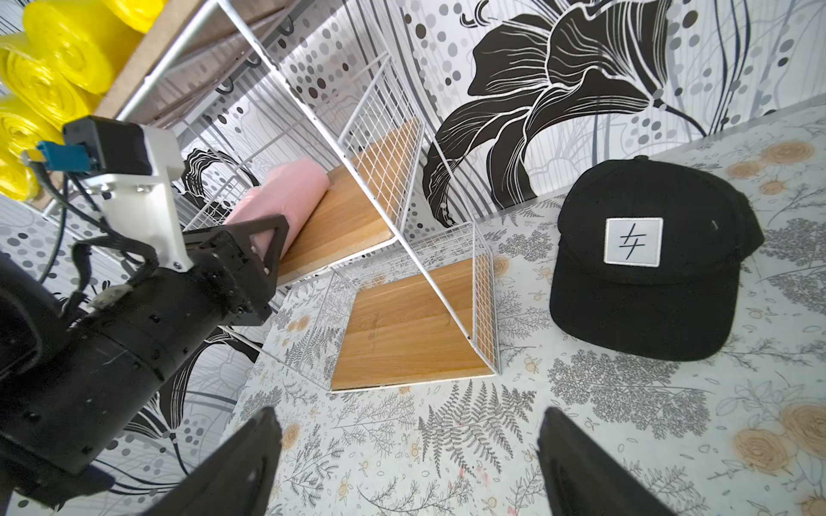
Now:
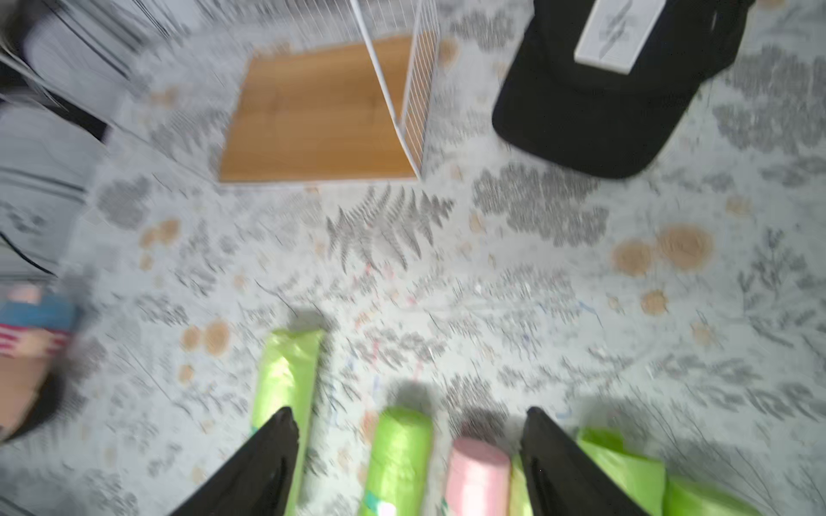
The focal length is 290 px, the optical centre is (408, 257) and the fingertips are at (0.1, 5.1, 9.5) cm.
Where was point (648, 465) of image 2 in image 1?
out of view
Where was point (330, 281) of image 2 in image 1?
[426, 488]
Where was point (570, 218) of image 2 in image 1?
[661, 403]
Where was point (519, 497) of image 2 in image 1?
out of view
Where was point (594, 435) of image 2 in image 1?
out of view
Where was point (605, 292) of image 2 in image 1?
[745, 498]
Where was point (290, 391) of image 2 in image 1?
out of view
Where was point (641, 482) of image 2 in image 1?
out of view
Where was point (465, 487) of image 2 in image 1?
out of view
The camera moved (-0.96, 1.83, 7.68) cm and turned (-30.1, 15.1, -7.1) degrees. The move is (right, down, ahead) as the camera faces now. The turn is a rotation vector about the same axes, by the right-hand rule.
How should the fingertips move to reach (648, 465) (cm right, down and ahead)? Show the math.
Match in image 1: out of view, so can't triangulate
Depth by eye ≈ 19.5 cm
Right of the camera ≈ 16.2 cm
Down from the camera ≈ 13.1 cm
From the fingertips = (right, down, depth) - fingertips = (16.2, 13.1, 19.5) - (0.1, 5.1, 9.5) = (16.1, 8.0, 10.0) cm
Between the fingers? no
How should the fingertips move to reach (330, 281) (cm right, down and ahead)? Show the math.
Match in image 1: (426, 488)
Lens distortion: small, but non-square pixels can throw off triangulation
Depth by eye ≈ 33.4 cm
Right of the camera ≈ -9.0 cm
Down from the camera ≈ 2.6 cm
From the fingertips = (right, down, depth) - fingertips = (-9.0, 2.6, 33.4) - (0.1, 5.1, 9.5) = (-9.1, -2.5, 23.9) cm
Between the fingers? no
